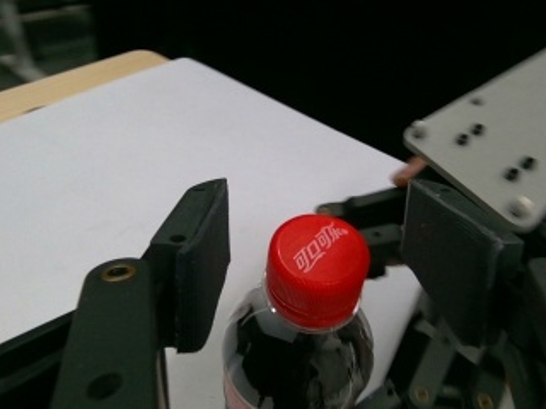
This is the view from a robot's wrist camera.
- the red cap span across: 3.1 cm.
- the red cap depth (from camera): 11.9 cm.
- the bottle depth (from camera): 13.6 cm.
